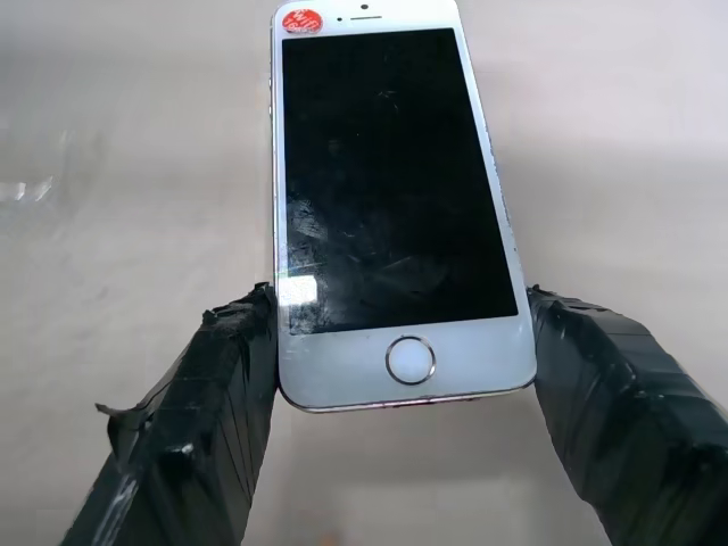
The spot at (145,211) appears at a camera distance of 6.1 inches.
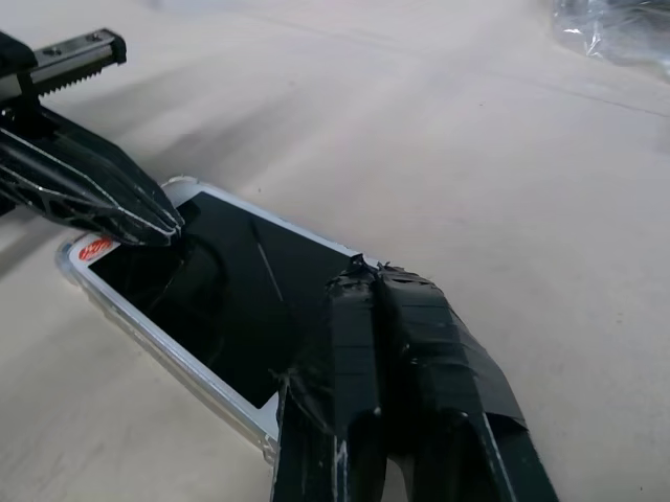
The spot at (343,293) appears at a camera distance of 3.1 inches.
